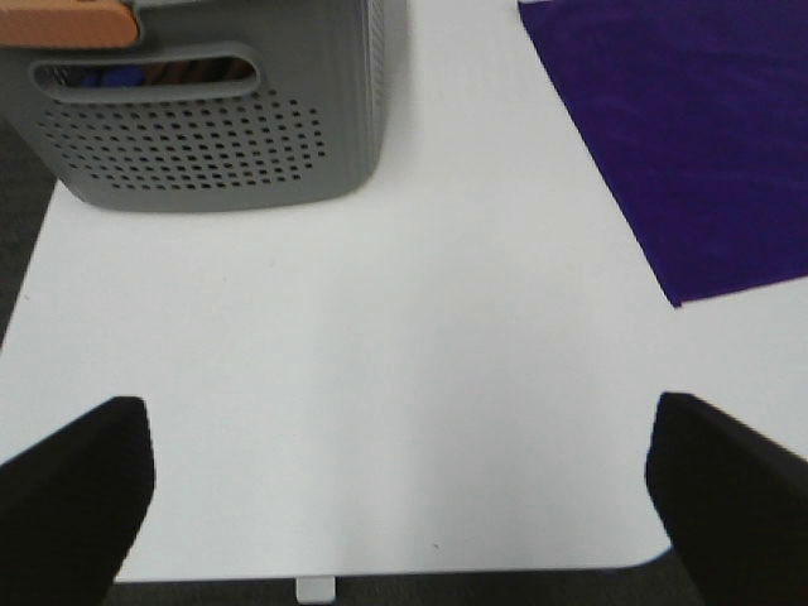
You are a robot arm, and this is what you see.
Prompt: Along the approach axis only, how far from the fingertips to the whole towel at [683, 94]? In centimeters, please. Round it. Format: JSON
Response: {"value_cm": 39}

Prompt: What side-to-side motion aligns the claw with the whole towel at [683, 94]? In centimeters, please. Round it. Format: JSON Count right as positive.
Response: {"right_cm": 22}

